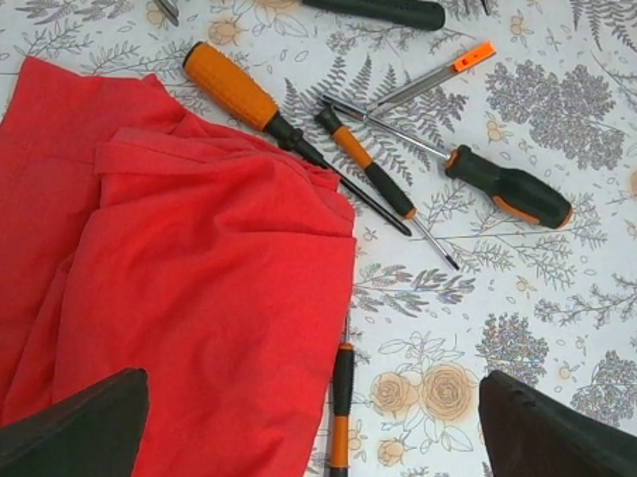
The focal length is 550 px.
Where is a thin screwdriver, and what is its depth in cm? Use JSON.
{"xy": [388, 189], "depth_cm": 37.4}
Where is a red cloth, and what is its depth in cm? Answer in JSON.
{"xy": [126, 231], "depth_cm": 29.4}
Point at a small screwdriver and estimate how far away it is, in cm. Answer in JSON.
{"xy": [344, 362], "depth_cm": 34.9}
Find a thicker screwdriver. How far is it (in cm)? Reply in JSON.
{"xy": [213, 72], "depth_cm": 33.9}
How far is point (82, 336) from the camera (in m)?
0.292
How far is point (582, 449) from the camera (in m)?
0.092
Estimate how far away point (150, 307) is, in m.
0.301
